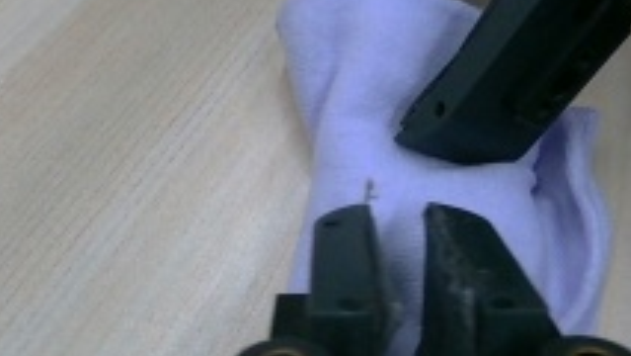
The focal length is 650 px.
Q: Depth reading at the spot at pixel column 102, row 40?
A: 0.168 m.
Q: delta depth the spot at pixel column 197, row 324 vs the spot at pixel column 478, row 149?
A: 0.024 m.
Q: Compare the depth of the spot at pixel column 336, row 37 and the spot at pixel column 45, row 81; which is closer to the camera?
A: The spot at pixel column 336, row 37.
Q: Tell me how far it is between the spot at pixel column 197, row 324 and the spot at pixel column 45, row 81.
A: 0.075 m.
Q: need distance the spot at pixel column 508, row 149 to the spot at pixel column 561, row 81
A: 0.014 m.
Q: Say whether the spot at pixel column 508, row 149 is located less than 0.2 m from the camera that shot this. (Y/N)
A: Y.
